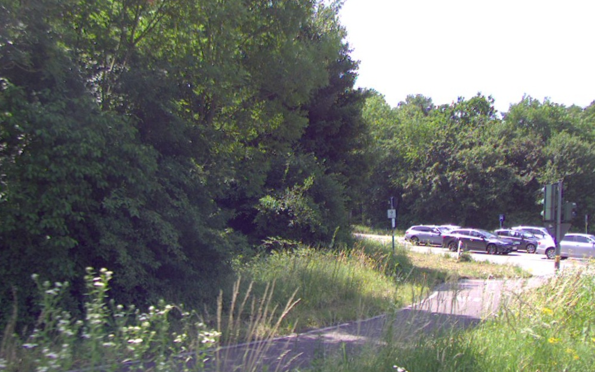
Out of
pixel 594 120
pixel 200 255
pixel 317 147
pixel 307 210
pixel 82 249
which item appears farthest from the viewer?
pixel 594 120

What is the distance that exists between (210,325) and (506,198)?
2245 inches

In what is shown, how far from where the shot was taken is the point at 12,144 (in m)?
8.99

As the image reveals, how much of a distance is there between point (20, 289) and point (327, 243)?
39.2 ft

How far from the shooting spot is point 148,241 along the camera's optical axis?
10.2m

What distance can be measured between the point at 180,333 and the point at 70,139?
318cm

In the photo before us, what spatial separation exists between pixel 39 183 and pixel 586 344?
7422 millimetres

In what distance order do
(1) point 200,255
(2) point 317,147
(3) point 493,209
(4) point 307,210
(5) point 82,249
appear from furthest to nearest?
(3) point 493,209 → (2) point 317,147 → (4) point 307,210 → (1) point 200,255 → (5) point 82,249

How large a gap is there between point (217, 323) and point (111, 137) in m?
3.34

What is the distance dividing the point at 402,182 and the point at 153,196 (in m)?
62.0

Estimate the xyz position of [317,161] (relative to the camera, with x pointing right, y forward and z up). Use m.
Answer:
(0.69, 22.17, 0.84)

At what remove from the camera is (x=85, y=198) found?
8496 mm

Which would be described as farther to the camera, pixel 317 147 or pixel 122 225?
pixel 317 147

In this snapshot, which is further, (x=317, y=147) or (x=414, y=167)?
(x=414, y=167)

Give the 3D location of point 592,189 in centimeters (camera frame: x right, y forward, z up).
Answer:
(2873, 6106, -54)

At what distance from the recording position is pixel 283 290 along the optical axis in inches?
468

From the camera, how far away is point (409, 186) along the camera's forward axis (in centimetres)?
6578

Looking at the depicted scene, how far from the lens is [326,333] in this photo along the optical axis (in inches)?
387

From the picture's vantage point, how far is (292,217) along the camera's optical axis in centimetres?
1869

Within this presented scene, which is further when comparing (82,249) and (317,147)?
(317,147)

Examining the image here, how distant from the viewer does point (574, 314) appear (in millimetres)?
7781

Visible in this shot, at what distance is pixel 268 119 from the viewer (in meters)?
15.7

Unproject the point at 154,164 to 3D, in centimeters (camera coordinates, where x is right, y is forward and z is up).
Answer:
(-254, 1041, 36)
